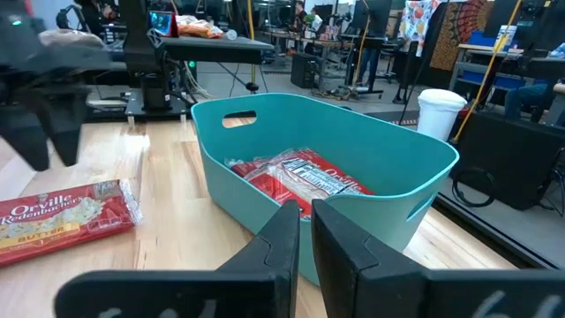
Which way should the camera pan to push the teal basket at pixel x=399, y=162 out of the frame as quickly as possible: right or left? left
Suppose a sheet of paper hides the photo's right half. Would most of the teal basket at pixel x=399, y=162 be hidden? yes
